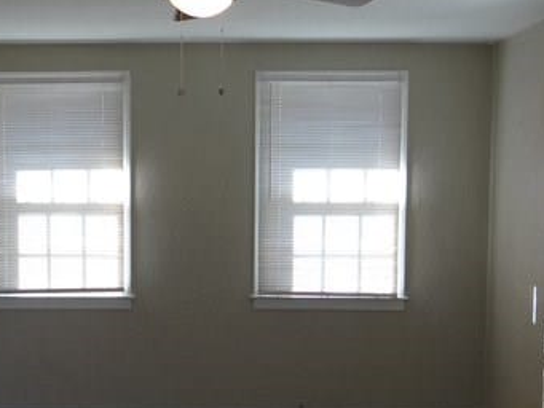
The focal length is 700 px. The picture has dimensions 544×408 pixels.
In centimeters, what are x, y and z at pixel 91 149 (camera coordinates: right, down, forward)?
(-115, -35, 438)

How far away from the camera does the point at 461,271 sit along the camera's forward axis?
4.56m

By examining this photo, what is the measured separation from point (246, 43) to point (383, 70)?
87cm

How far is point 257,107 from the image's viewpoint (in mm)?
4458

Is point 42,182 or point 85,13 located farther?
point 42,182

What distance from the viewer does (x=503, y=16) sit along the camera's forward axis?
12.4ft

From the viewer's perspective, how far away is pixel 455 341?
4576mm

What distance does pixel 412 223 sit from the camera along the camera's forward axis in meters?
4.53

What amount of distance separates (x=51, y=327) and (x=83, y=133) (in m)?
1.27

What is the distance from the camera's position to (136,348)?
4430 mm

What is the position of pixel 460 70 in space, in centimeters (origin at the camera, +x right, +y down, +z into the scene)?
(116, -83, 454)

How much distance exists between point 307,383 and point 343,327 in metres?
0.43

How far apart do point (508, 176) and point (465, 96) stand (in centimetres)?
60

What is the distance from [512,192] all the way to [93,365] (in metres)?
2.78

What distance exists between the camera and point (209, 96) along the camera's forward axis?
14.5 ft

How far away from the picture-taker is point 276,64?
4.46 m

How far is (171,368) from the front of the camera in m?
4.45

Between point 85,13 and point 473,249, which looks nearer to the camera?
point 85,13

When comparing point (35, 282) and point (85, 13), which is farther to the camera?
point (35, 282)

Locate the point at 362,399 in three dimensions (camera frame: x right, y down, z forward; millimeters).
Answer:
(583, 1264, 4546)

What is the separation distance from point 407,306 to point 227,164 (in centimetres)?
146
